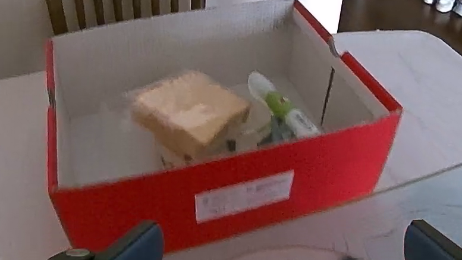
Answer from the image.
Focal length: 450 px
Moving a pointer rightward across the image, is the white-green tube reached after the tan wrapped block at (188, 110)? yes
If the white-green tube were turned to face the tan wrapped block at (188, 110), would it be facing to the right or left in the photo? left
